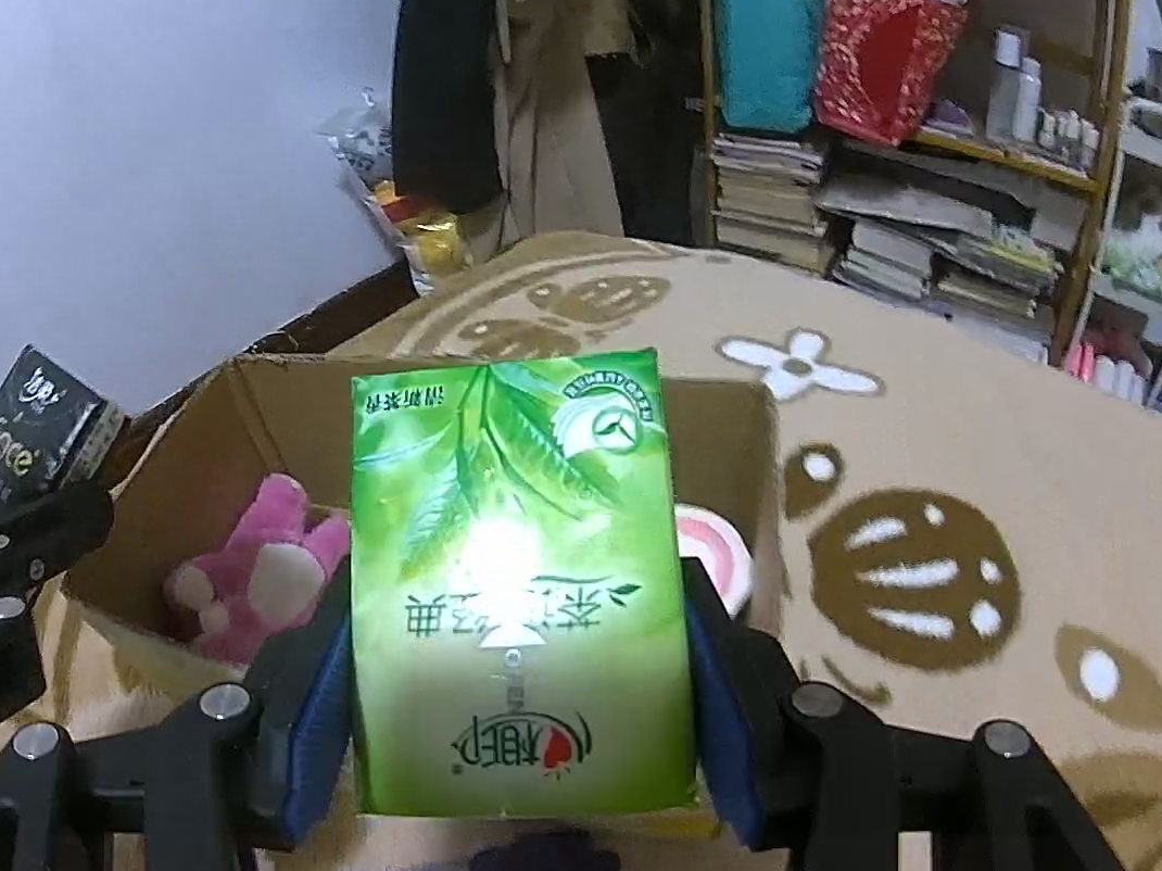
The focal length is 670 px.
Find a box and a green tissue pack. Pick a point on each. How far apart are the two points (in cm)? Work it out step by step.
Box: at (253, 417), depth ≈ 31.4 cm
Green tissue pack: at (519, 603), depth ≈ 9.3 cm
Gap in the image plane ≈ 13.4 cm
Depth gap = 31.4 - 9.3 = 22.1 cm
Total distance = √(gap in the image plane² + depth gap²) = √(13.4² + 22.1²) = 25.8 cm
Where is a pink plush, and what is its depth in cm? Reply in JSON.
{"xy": [253, 589], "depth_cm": 27.0}
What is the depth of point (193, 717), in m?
0.069
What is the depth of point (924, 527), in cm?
30.2
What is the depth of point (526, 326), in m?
0.517
